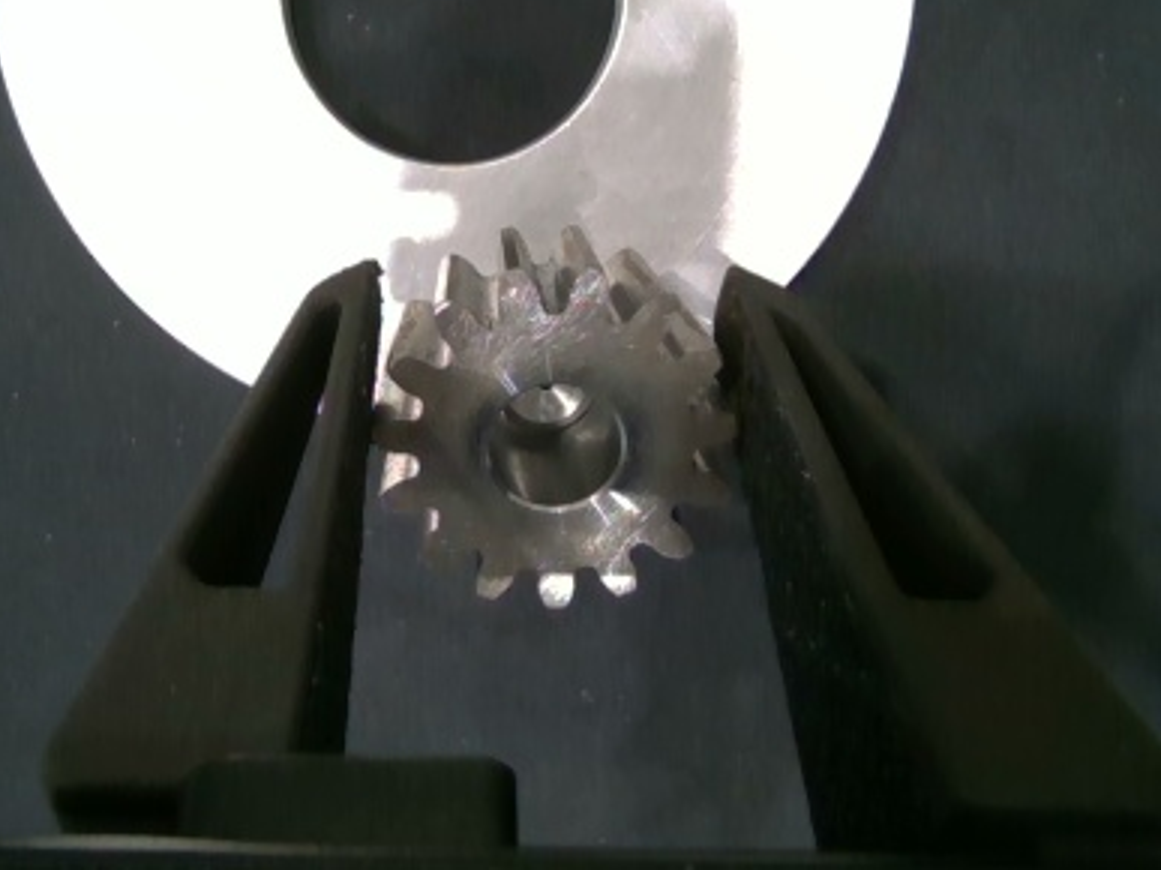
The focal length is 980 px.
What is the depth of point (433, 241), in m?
0.151
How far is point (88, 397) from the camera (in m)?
0.164
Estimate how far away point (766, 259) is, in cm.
15.2
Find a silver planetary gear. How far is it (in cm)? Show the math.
Position in the image: (556, 421)
Edge pixels: (556, 259), (556, 607)
Span in pixels = 607 − 259 = 348 px
True span ≈ 4.3 cm
Distance = focal length × true span / span in pixels = 980 × 4.3 / 348 = 12.1 cm
